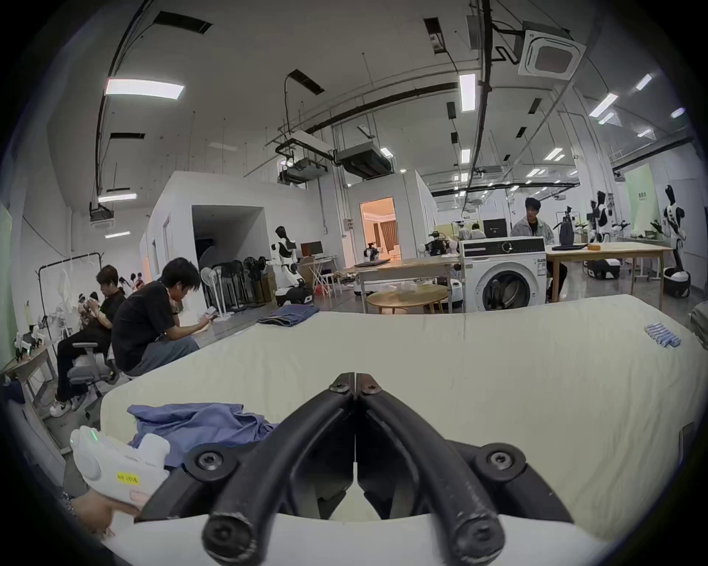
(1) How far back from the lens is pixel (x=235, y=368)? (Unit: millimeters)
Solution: The estimated depth of pixel (x=235, y=368) from the camera is 584 millimeters.
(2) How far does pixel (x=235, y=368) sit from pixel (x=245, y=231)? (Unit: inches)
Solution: A string stretched from pixel (x=245, y=231) to pixel (x=235, y=368) would measure 214.3 inches.
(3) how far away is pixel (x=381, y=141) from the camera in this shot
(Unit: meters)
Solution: The estimated depth of pixel (x=381, y=141) from the camera is 7.115 meters.
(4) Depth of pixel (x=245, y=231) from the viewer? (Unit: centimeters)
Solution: Along the camera's viewing axis, pixel (x=245, y=231) is 509.4 centimeters out.
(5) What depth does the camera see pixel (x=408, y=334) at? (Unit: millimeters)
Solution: The z-distance from the camera to pixel (x=408, y=334) is 734 millimeters.
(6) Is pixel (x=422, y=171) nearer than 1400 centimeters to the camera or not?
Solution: yes
